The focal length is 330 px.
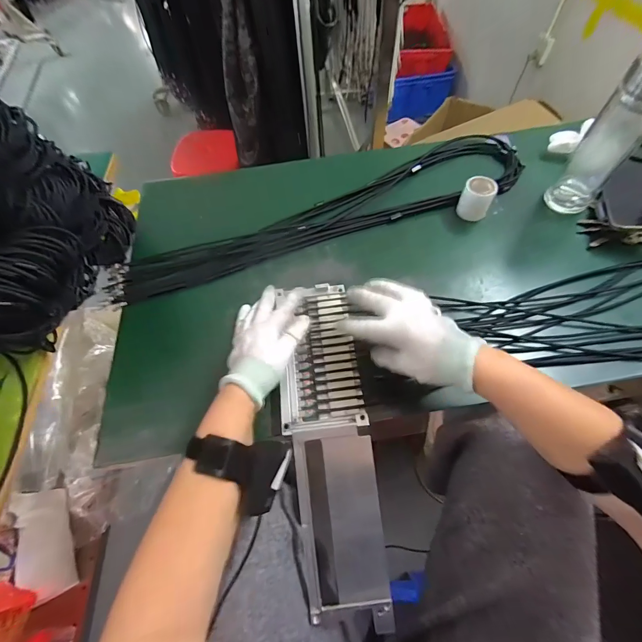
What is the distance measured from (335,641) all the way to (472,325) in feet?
1.334

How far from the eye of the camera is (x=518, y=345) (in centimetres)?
42.5

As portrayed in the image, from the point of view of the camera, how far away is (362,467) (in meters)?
0.367

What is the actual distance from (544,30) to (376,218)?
4.611 feet

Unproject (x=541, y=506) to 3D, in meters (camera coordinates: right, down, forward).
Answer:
(0.230, 0.193, 0.339)

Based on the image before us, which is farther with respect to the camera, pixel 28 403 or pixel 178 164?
pixel 178 164

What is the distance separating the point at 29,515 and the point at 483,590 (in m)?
0.768

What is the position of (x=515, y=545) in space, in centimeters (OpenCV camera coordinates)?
(20.4, 23.6, 34.2)

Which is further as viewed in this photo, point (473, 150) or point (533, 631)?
point (473, 150)

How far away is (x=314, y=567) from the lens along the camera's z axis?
356mm

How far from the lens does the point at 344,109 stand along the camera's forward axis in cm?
156.1

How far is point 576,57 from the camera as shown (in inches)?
44.90

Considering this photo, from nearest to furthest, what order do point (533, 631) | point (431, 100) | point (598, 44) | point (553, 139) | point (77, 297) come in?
point (533, 631) < point (77, 297) < point (553, 139) < point (598, 44) < point (431, 100)

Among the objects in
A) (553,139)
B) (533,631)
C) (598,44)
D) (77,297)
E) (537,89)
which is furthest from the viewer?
(537,89)

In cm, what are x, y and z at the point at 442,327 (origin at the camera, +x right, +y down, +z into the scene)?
(12.2, 0.7, 32.8)

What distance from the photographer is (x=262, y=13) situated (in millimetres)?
743

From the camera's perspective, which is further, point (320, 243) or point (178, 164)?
point (178, 164)

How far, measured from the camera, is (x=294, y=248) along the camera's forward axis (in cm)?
52.9

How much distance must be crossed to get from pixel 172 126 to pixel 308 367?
2468 mm

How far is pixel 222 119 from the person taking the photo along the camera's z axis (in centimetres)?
134.5

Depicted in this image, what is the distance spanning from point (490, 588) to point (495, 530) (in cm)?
5.7

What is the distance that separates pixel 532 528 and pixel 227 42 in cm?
112.1

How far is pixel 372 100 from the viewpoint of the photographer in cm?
103.6
